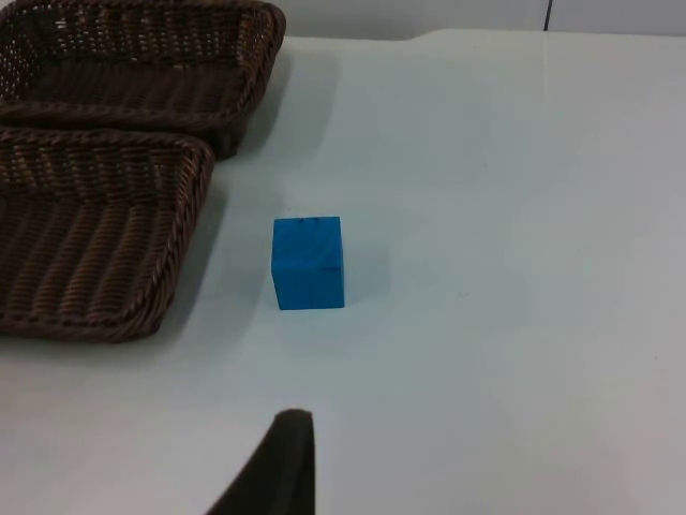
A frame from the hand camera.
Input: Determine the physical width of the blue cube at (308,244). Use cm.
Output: 4.9
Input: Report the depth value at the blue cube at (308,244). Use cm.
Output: 46.3
